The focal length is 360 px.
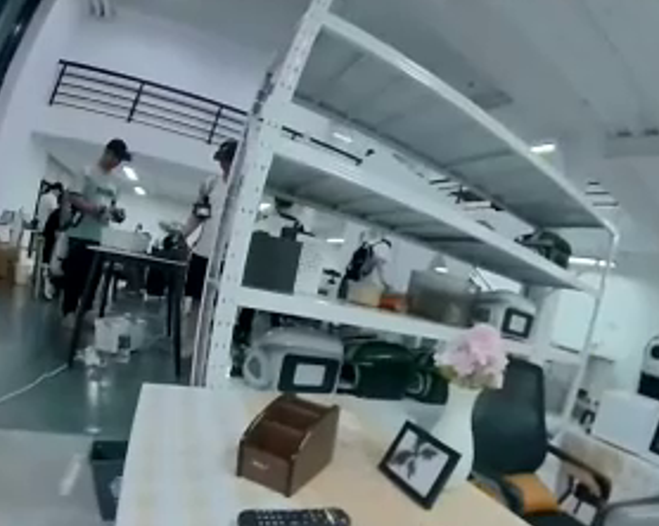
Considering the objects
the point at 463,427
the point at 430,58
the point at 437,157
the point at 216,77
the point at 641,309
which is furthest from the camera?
the point at 216,77

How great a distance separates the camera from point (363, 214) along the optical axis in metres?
1.722

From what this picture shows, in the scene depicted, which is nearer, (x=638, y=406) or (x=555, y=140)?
(x=638, y=406)

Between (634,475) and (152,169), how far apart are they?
22.662ft

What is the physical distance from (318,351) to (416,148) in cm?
115.3

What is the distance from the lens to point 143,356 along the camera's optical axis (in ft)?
8.731

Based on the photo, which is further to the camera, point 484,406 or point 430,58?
point 430,58

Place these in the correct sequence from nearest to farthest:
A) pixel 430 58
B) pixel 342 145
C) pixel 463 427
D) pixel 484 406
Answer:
pixel 463 427 → pixel 484 406 → pixel 430 58 → pixel 342 145

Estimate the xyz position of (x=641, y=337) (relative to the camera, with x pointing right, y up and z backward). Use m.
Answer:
(4.038, -0.782, -3.481)

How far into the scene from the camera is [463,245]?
5.420 feet

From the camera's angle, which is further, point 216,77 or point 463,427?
point 216,77

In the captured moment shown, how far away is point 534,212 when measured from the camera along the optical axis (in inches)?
80.45

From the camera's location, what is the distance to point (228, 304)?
0.998 metres

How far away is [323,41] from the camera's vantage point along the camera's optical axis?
1.183m

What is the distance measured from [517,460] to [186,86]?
264.24 inches

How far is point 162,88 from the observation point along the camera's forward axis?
5.743 meters

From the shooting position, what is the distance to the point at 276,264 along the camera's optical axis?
1120mm

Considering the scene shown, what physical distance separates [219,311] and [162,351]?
2.274 metres

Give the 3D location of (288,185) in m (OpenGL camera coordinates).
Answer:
(-0.174, 0.318, -1.559)

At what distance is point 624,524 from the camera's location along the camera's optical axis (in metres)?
0.115

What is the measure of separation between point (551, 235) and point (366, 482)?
1.840 m

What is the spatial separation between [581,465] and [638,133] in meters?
2.719

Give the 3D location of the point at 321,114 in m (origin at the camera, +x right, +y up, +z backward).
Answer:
(-0.057, 0.683, -1.707)
